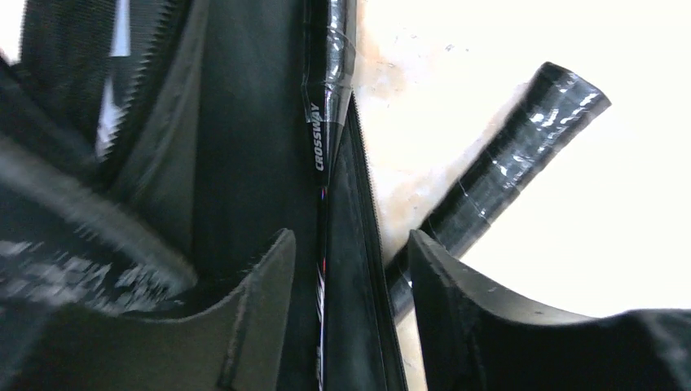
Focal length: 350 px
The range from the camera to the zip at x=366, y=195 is one hundred ninety-five millimetres.
